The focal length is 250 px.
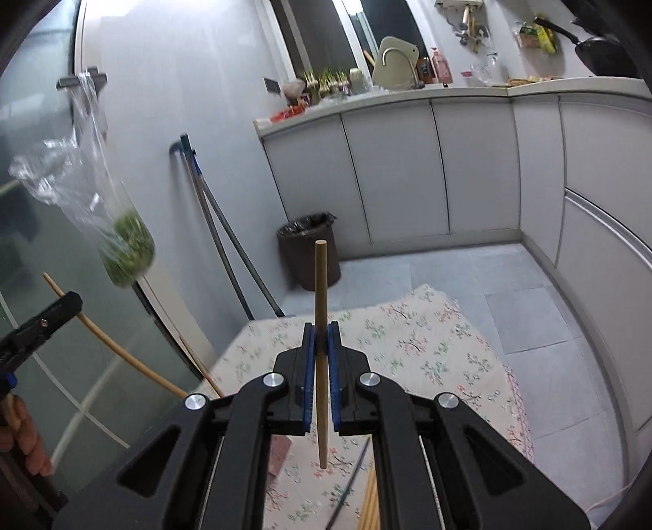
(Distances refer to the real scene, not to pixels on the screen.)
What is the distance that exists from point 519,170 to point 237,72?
1433mm

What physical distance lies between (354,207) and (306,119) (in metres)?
0.483

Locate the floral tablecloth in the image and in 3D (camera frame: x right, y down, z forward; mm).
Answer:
[428,338], at (201, 130, 430)

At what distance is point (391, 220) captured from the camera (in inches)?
46.00

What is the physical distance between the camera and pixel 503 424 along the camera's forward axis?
0.779ft

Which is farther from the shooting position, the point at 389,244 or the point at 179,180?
the point at 389,244

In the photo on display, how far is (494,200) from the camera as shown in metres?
0.958

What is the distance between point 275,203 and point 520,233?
1.283 m

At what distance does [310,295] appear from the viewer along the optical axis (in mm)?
1172

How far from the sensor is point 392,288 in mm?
1045

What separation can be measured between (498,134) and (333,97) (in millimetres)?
1019

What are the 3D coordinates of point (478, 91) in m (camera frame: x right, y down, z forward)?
(0.669, -0.758, 0.709)

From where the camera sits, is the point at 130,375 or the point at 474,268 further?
the point at 474,268

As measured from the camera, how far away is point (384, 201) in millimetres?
1123

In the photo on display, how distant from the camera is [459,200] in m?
1.018

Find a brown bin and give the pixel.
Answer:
(311, 248)

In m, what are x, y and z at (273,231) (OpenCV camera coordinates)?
(-0.226, -0.179, 1.164)

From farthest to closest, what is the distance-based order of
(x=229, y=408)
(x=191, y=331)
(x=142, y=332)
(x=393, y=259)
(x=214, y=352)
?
(x=393, y=259)
(x=214, y=352)
(x=191, y=331)
(x=142, y=332)
(x=229, y=408)

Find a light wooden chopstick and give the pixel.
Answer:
(320, 277)

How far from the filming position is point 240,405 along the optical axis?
0.064 meters
